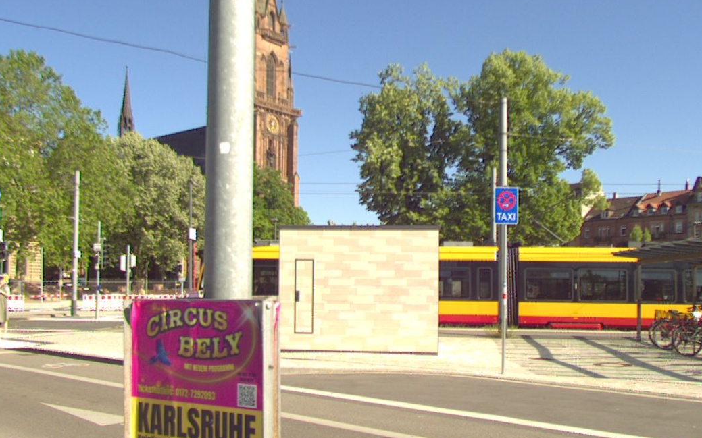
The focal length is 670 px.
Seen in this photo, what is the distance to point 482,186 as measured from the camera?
52.9 m

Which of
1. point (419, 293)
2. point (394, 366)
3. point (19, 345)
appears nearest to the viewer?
point (394, 366)

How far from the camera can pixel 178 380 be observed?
11.3 m

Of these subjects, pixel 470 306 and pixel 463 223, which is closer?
pixel 470 306

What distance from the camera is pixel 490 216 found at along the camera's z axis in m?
53.6

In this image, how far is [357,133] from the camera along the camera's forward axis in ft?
212

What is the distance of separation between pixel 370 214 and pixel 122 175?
78.1 feet

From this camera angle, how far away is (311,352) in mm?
15250

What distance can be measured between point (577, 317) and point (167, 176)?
48.0m

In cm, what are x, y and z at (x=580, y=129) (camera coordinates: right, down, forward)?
(1798, -674, 5367)

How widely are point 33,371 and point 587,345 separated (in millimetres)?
13702

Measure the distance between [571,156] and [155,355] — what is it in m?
47.1

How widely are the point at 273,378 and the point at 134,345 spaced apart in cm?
743

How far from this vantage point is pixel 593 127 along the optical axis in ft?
176

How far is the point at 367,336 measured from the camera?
15.1 metres

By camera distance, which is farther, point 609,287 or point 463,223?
point 463,223

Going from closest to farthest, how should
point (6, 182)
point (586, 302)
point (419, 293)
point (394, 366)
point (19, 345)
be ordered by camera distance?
1. point (394, 366)
2. point (419, 293)
3. point (19, 345)
4. point (586, 302)
5. point (6, 182)

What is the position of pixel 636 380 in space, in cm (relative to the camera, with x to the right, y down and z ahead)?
(489, 269, 1142)

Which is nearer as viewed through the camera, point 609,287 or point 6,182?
point 609,287

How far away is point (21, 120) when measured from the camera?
179 ft

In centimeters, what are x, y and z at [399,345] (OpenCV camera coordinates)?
(111, 277, 1506)

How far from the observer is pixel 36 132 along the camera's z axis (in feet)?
179

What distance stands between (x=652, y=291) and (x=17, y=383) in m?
24.3
